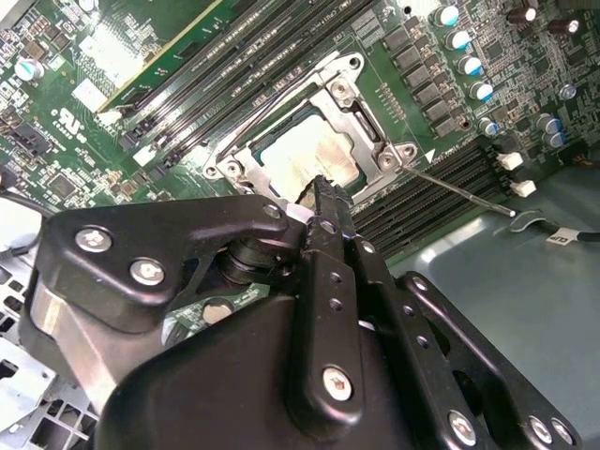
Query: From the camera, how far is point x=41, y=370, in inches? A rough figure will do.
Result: Point x=41, y=370 sits about 7 in away.
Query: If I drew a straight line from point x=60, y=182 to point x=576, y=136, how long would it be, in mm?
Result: Looks like 288 mm.
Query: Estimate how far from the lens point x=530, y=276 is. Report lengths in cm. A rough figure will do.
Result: Its depth is about 18 cm.
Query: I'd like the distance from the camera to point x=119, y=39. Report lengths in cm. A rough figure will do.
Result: About 17 cm from the camera.
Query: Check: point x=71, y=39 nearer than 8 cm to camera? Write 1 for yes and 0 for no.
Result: 0
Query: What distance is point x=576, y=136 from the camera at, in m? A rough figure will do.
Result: 0.20 m, roughly.
